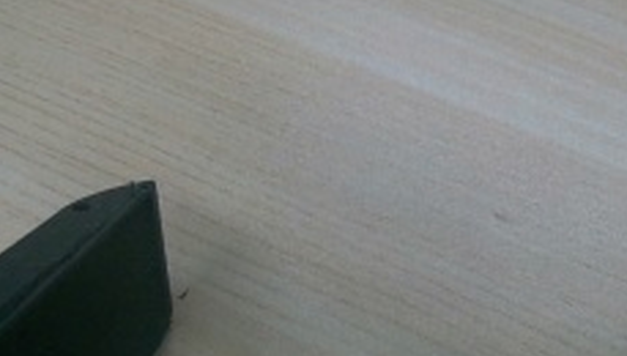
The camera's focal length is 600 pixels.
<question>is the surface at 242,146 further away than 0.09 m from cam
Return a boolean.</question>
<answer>true</answer>
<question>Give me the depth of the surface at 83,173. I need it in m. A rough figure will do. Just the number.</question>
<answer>0.12</answer>
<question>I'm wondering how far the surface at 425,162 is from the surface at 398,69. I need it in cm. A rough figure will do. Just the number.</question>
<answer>2</answer>
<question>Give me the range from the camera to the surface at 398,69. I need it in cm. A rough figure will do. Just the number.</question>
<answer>12</answer>
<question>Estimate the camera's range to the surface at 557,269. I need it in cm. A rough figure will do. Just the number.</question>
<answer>10</answer>
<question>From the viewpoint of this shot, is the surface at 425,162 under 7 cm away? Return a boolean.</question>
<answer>false</answer>
